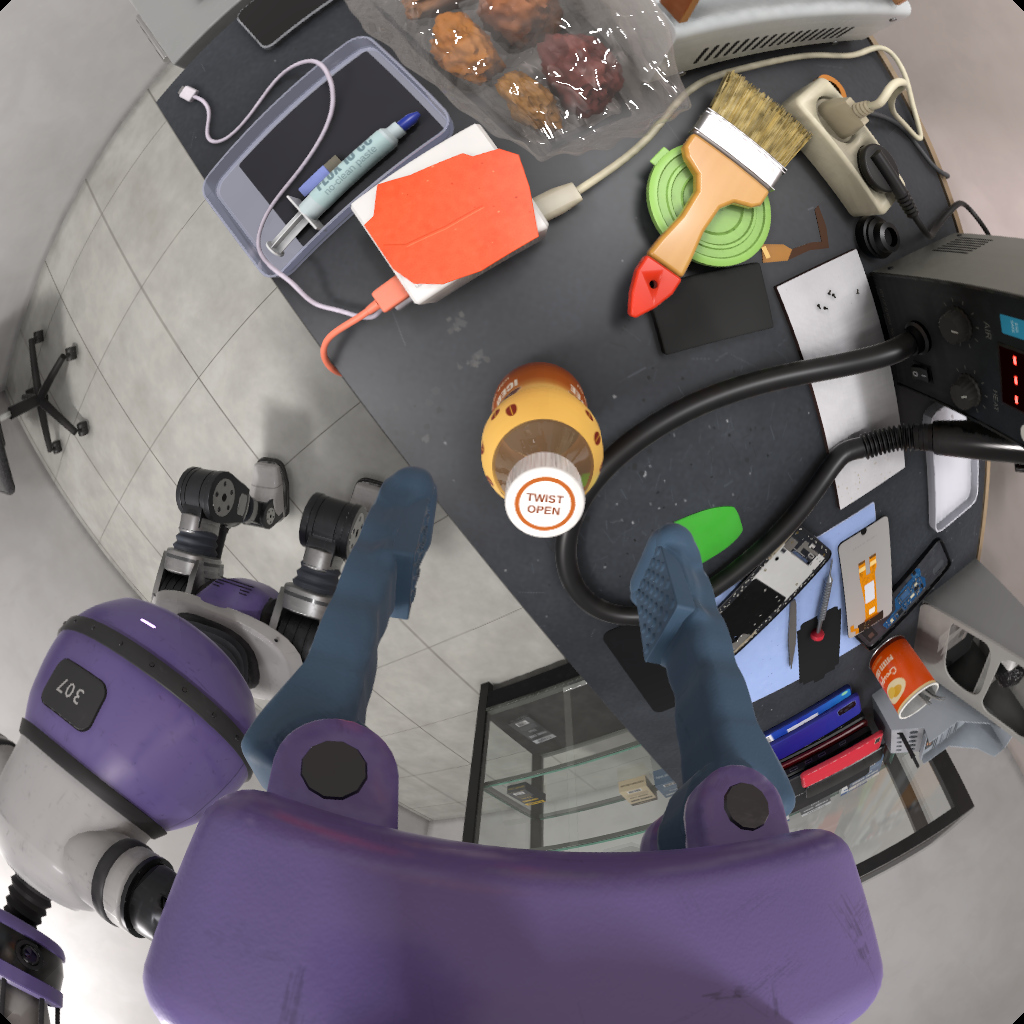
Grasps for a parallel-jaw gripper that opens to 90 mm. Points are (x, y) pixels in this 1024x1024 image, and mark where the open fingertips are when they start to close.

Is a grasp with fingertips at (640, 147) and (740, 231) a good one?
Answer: Yes

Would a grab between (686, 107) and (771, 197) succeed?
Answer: Yes

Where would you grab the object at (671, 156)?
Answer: [[672, 127], [748, 218]]

